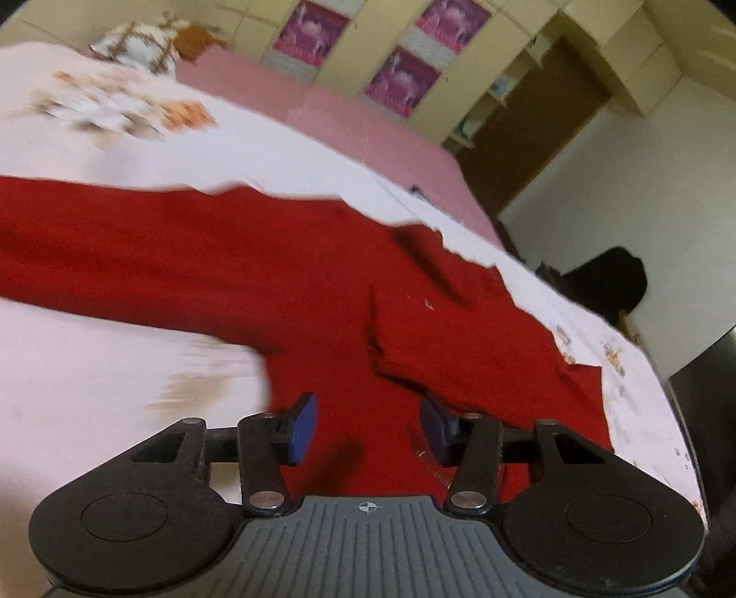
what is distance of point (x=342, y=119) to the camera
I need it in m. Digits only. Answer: 1.30
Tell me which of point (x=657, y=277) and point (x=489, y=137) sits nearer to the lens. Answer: point (x=657, y=277)
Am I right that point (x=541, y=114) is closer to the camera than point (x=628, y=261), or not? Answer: No.
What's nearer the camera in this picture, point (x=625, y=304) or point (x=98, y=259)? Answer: point (x=98, y=259)
